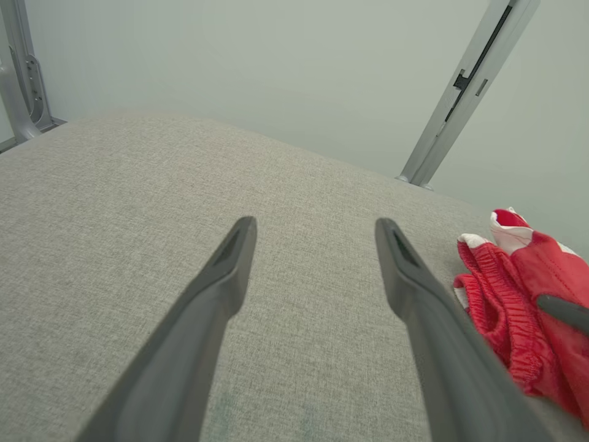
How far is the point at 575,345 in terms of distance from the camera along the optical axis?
181 mm

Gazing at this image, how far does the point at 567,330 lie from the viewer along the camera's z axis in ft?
0.614

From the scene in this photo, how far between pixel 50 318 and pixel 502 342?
29.6cm

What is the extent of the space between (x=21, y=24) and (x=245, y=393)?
973mm

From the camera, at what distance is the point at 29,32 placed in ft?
2.287

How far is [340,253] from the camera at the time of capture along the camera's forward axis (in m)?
0.268

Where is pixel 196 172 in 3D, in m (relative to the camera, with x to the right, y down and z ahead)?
(-0.102, -0.051, 0.313)

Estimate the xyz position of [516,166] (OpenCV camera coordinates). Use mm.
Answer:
(512, -127, 654)

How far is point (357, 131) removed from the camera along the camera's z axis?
26.87 inches

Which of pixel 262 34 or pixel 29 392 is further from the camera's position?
pixel 262 34

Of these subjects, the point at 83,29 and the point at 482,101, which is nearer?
the point at 482,101

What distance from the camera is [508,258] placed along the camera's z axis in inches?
9.22

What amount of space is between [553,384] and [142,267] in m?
0.291

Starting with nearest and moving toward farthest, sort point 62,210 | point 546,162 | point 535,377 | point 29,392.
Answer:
point 29,392
point 535,377
point 62,210
point 546,162

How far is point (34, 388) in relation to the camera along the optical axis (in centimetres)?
15.5

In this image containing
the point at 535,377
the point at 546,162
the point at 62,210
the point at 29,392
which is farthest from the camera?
the point at 546,162

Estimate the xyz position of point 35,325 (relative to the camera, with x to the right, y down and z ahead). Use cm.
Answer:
(-15.1, 6.1, 17.6)

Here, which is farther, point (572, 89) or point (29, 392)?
point (572, 89)

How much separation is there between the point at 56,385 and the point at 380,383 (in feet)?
0.606

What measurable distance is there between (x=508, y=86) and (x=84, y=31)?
0.940m

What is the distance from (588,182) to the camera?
0.636 meters

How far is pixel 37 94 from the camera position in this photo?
780mm

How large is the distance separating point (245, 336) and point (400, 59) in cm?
60.4
